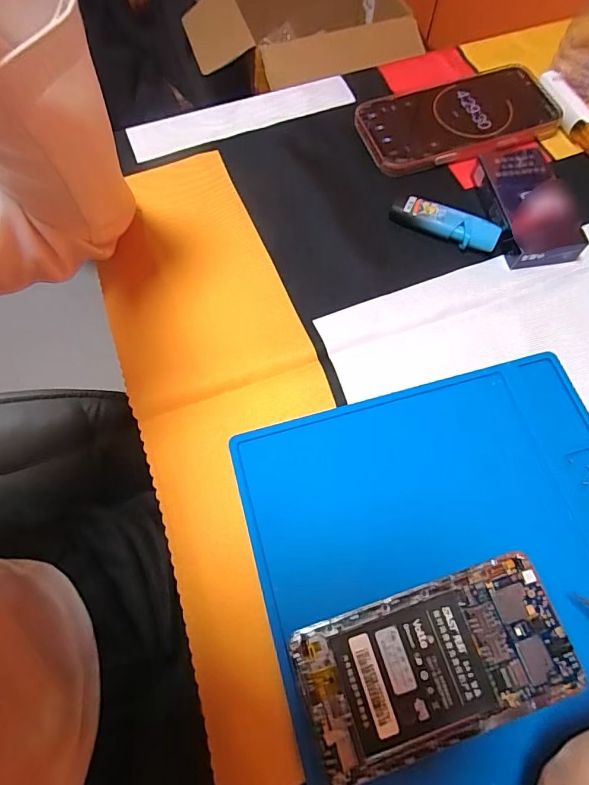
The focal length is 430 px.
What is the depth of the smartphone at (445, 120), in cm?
36.9
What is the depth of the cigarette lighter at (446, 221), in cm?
33.0
